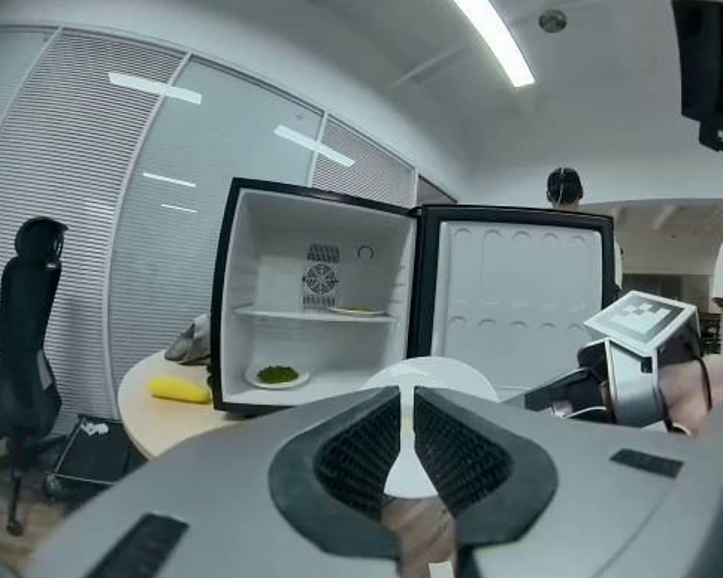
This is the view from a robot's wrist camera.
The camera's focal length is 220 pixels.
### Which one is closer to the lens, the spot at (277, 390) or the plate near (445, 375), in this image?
the plate near (445, 375)

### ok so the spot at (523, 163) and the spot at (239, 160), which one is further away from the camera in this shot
the spot at (523, 163)

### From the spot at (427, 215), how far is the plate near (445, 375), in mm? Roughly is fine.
331 millimetres

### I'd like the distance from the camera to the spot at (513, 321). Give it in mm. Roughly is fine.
372 millimetres

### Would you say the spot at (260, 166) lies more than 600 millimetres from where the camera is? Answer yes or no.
yes

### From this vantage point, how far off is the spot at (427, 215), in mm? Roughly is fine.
434 millimetres

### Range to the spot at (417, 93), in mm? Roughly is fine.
2135 millimetres

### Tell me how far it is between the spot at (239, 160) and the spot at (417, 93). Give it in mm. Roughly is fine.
2290 millimetres

